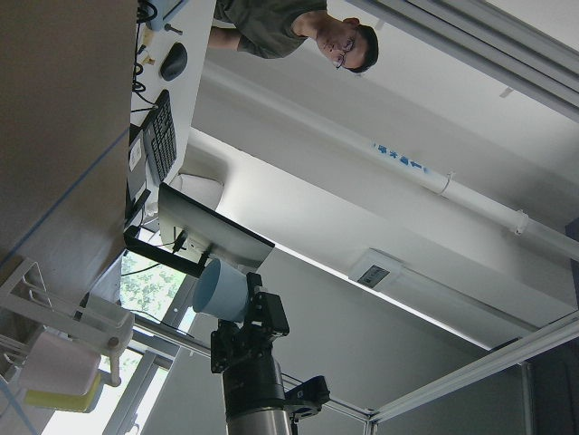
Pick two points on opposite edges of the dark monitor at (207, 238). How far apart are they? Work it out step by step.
Actual span ≈ 31.1 cm
Opposite edges: (158, 211), (258, 266)
Span in the image = √((258 - 158)² + (266 - 211)²) = 114 px
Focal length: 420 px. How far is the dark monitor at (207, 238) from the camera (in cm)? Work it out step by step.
Depth = focal length · actual span / span in the image = 420 · 31.1 / 114 = 114.6 cm
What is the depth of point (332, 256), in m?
2.864
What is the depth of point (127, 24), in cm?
57.7
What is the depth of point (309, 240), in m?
2.798
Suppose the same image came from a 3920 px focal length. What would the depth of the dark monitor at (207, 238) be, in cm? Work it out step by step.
Depth = focal length · actual span / span in the image = 3920 · 31.1 / 114 = 1069.4 cm
